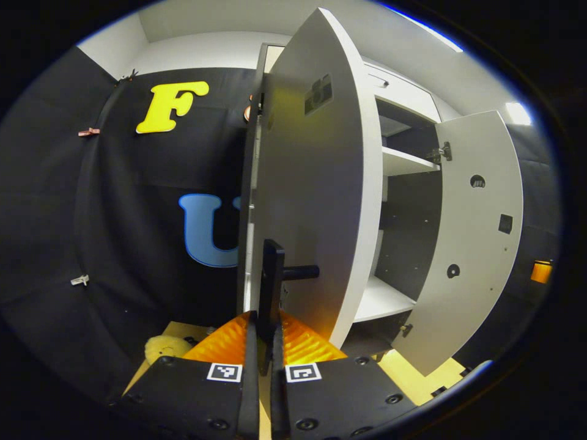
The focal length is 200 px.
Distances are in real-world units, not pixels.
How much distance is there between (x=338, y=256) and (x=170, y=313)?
85.7 centimetres

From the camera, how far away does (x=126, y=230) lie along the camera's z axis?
55.9 centimetres

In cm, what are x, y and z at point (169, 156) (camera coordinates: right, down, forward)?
(-47.1, -29.0, 61.2)

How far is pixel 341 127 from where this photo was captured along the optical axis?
5.12 inches

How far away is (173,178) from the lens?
62.8 centimetres

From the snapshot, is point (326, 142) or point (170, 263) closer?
point (326, 142)

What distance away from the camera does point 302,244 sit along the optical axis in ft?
0.572

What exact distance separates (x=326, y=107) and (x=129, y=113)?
0.947m

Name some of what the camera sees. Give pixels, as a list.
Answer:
- yellow plush toy (164, 347)

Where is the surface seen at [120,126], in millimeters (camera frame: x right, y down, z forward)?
(-735, -485, 505)

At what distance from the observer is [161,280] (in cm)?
61.9

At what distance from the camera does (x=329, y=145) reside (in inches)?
5.71

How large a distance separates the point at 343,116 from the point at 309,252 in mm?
128

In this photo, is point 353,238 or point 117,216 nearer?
point 353,238

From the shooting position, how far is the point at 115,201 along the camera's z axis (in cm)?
53.4

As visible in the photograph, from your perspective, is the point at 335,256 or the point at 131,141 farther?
the point at 131,141

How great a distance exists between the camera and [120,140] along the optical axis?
1.690ft

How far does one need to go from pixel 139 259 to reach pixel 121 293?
221 millimetres
